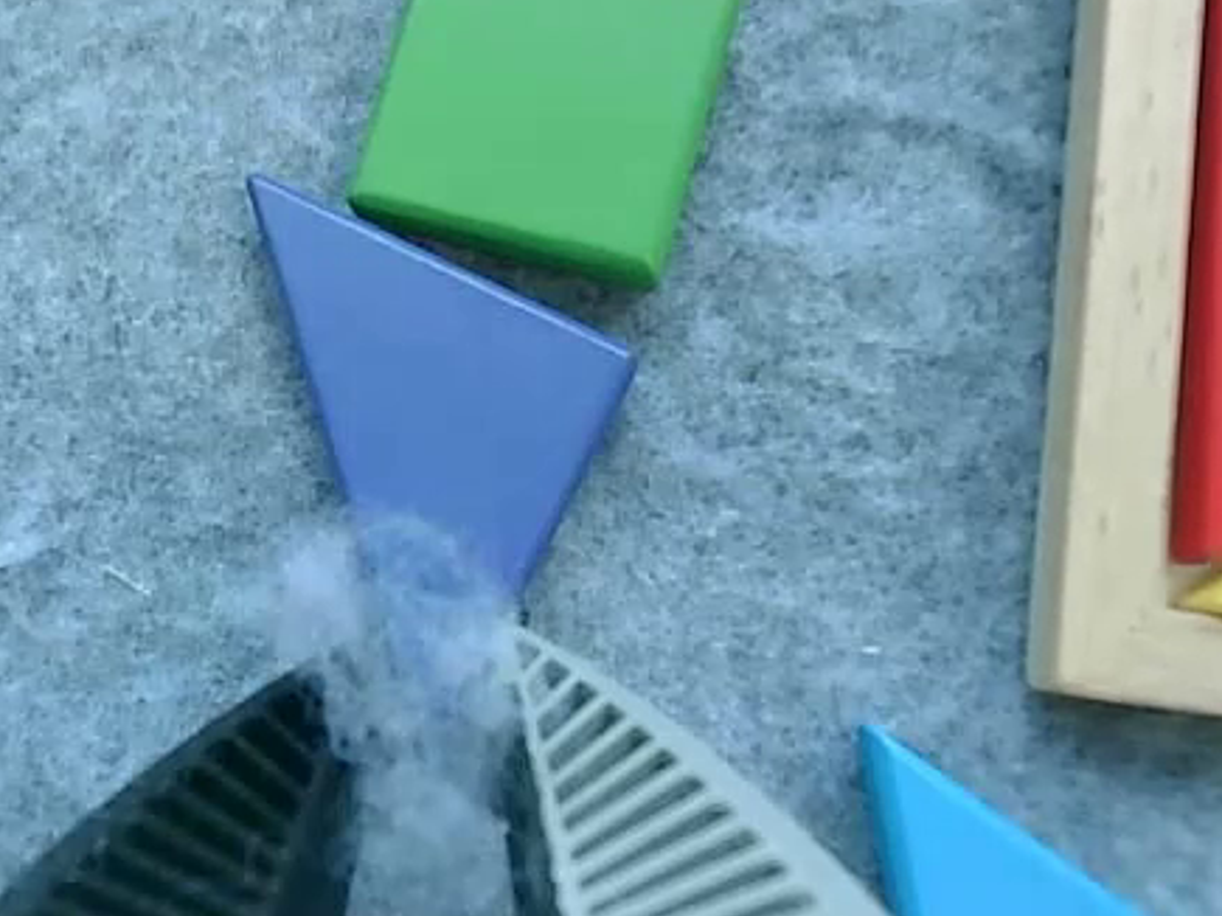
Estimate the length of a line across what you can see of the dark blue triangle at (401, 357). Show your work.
True span ≈ 2.5 cm
Opposite edges: (337, 480), (450, 266)
Span in pixels = sqrt((450 - 337)^2 + (480 - 266)^2) = 242 px
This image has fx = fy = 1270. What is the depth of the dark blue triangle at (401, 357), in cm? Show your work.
Depth = focal length * true span / span in pixels = 1270 * 2.5 / 242 = 13.1 cm
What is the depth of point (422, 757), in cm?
11.5
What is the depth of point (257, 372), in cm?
14.2
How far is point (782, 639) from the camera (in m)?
0.132
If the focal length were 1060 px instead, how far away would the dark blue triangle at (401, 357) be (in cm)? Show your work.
Depth = focal length * true span / span in pixels = 1060 * 2.5 / 242 = 11.0 cm
